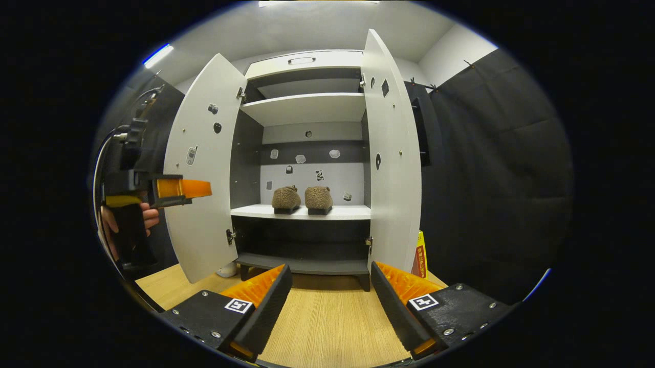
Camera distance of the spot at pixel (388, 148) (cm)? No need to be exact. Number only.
31
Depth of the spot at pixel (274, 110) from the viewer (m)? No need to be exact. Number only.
0.59
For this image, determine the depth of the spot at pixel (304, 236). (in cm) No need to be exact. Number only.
75
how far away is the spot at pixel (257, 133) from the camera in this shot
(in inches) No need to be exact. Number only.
28
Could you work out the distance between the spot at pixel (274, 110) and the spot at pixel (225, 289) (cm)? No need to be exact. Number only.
84
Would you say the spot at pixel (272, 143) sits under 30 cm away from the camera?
No.
